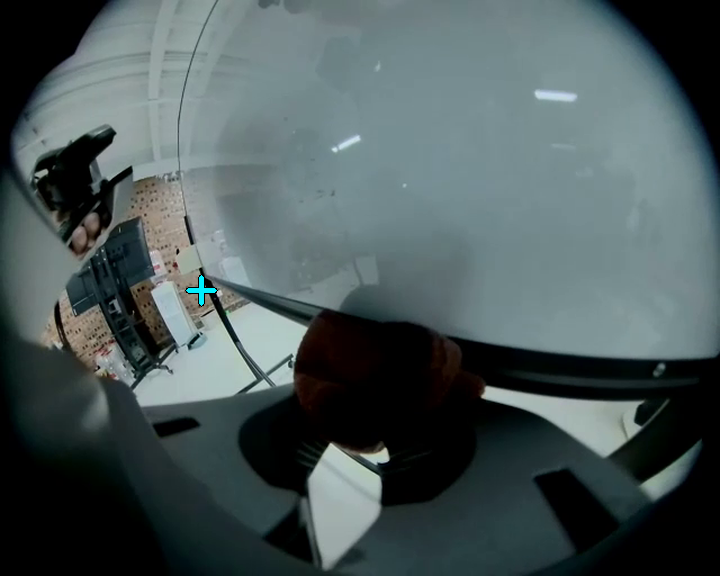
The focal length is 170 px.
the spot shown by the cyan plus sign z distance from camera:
2.14 m
